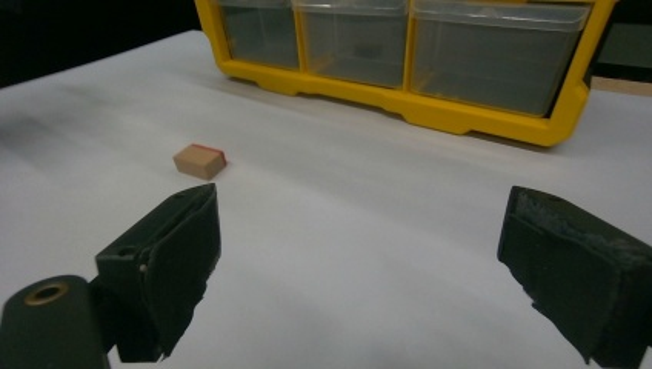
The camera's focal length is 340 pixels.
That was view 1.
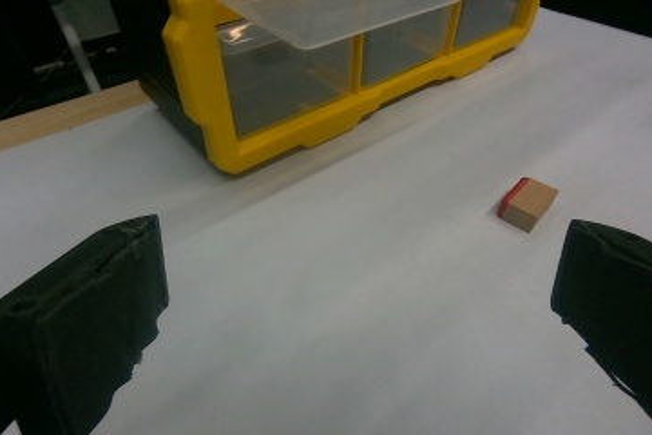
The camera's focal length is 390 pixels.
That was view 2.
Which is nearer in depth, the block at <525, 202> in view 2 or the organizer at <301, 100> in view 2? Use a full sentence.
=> Looking at the block at <525, 202> in view 2 and the organizer at <301, 100> in view 2, what sits nearer the lens is the block.
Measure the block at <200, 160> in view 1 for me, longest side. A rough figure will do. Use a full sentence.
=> In real life, the block at <200, 160> in view 1 is about 4 cm long.
